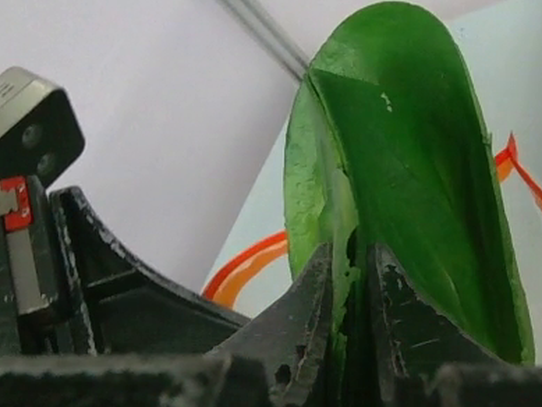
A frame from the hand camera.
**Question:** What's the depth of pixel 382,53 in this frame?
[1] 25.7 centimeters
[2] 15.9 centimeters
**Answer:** [2]

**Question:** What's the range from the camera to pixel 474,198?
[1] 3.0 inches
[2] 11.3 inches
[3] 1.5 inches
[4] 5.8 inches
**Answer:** [4]

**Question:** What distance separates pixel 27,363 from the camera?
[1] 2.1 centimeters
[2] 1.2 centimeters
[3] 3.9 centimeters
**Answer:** [3]

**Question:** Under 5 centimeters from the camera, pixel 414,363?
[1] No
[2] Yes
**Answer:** [1]

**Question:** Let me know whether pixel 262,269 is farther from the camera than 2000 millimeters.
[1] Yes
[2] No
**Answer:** [2]

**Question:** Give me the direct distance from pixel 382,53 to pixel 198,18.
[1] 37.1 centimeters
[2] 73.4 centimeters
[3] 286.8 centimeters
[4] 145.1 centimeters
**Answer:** [2]

